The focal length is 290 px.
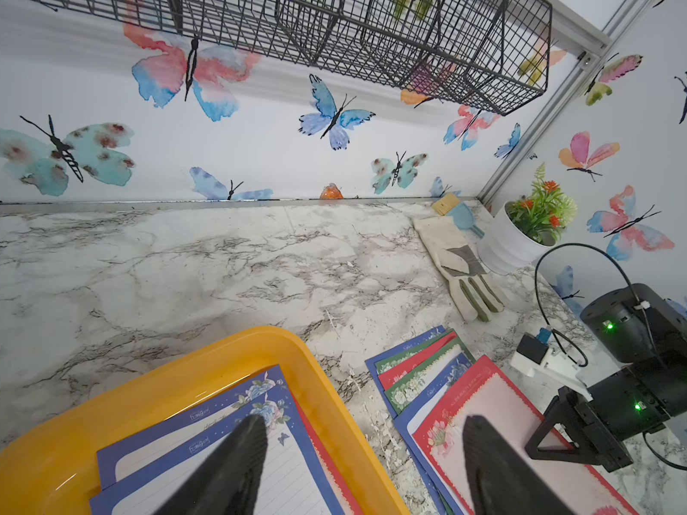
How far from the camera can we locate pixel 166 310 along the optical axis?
1.221ft

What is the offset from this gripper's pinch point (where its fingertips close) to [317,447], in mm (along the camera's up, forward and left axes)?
(-141, 217, 34)

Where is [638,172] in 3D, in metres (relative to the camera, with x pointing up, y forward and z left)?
(0.166, 0.564, -0.616)

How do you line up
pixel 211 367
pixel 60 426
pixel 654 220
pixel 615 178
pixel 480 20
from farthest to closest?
pixel 615 178 > pixel 654 220 > pixel 480 20 > pixel 211 367 > pixel 60 426

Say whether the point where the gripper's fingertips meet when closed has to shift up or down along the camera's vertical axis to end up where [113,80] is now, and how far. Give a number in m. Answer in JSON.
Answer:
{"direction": "up", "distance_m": 0.239}

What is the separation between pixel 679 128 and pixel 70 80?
94.6 cm

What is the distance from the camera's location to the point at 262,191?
0.54 m

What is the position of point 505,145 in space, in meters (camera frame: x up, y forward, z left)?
(0.278, 0.743, -0.432)

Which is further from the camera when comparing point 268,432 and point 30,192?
point 30,192

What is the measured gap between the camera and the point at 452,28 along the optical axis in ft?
1.42

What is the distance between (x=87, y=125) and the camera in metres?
0.37

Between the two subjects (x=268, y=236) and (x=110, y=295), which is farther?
(x=268, y=236)

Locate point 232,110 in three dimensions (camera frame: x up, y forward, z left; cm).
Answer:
(19.4, 42.3, 15.4)

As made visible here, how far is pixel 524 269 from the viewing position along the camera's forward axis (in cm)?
68.8

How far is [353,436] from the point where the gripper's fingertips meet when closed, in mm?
216

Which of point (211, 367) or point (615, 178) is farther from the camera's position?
point (615, 178)

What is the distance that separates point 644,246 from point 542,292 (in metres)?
0.21

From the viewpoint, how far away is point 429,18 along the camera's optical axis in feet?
1.37

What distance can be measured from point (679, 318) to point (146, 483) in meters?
0.53

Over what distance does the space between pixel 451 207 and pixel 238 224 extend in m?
0.52

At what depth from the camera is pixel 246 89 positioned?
41.2 centimetres

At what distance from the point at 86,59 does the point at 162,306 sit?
0.858 ft

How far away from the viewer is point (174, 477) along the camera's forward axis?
27.2cm

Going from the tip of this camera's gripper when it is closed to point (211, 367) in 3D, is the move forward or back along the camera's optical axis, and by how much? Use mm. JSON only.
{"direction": "forward", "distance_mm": 208}

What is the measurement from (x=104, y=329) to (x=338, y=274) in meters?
0.30

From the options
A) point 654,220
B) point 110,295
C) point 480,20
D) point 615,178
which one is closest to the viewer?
point 110,295

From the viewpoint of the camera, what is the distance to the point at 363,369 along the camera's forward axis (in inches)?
15.79
